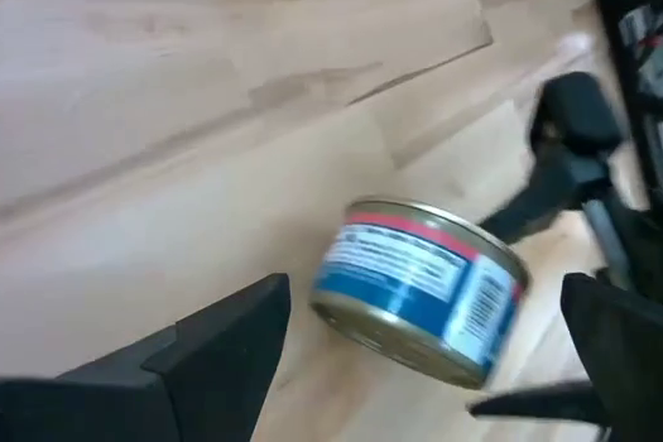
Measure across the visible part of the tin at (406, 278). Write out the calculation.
Physical size ≈ 7.2 cm
Endpoints: (333, 243), (510, 330)
Size in the image = √((510 - 333)² + (330 - 243)²) = 197 px
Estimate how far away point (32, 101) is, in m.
0.126
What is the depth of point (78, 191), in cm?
13.2
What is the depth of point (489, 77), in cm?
31.1
